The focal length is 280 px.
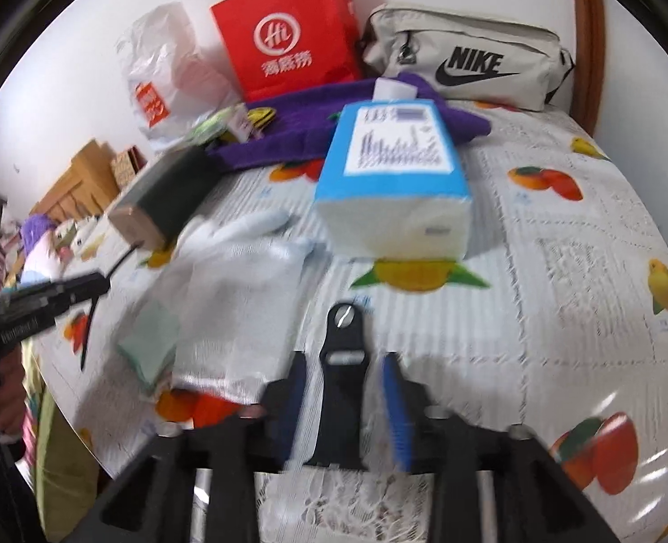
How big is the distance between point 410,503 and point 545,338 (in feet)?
0.384

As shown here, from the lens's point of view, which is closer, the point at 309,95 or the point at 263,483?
the point at 263,483

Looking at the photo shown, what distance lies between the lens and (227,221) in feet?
0.848

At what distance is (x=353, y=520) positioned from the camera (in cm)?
9.0

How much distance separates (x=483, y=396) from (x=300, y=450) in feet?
0.324

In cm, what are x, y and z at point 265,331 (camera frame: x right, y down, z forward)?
(-4.3, 3.8, 16.8)

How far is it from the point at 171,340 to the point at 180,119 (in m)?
0.484

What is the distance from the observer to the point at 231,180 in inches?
12.23

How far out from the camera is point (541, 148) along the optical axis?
0.242 m

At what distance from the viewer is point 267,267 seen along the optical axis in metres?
0.192

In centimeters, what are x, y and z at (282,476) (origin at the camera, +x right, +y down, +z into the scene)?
(-2.8, 10.4, 11.1)

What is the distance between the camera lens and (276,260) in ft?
0.629

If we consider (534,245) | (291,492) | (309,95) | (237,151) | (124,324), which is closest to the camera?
(291,492)

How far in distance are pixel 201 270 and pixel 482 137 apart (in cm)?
32.7

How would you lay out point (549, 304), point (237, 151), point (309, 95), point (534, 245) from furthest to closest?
point (309, 95) > point (237, 151) > point (534, 245) > point (549, 304)

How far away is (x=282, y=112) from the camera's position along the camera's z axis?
0.419 meters

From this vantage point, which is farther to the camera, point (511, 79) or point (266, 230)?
point (511, 79)

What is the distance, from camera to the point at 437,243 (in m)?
0.161

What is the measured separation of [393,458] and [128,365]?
21.5 cm

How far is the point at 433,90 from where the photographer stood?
0.997 feet

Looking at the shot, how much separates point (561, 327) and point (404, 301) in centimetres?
10.3

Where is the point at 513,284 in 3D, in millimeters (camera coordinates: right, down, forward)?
(114, 7, 149)
